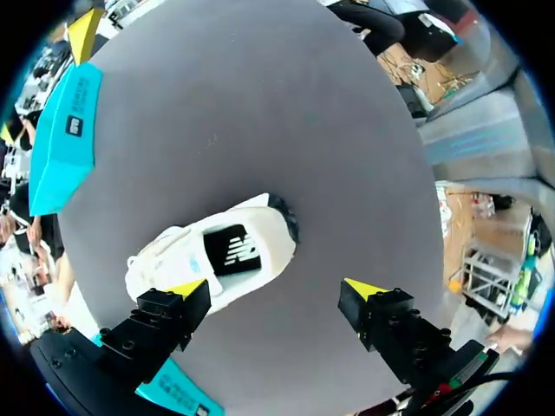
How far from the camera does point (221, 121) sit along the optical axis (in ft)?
0.798

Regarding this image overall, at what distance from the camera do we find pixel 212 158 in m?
0.247

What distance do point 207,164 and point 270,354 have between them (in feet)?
1.136

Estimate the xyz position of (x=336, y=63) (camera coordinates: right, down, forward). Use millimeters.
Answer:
(108, -262, 231)

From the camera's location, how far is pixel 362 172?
0.802ft

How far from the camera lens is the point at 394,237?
25.0cm

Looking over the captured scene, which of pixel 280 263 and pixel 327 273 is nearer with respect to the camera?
pixel 280 263

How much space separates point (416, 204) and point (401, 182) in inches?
2.01

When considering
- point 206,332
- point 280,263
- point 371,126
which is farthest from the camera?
point 206,332

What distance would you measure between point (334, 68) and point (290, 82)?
0.291 ft

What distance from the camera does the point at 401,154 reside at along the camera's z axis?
0.240m

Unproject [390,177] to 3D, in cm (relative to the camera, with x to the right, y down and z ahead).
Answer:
(18.0, -5.5, 24.4)

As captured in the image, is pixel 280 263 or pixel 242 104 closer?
pixel 280 263

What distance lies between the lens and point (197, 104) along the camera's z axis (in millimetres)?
242

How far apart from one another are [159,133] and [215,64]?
0.157m

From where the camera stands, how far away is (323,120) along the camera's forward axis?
0.789 ft

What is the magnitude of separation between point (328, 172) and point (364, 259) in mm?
144

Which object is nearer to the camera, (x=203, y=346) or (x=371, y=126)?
(x=371, y=126)

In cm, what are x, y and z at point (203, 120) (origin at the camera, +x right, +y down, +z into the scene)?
(-11.2, -14.2, 24.3)

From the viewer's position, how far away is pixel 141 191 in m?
0.252

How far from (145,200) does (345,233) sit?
12.80 inches

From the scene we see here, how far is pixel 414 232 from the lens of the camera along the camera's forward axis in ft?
0.816

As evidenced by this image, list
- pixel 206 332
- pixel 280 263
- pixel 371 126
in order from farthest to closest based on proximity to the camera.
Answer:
pixel 206 332, pixel 371 126, pixel 280 263
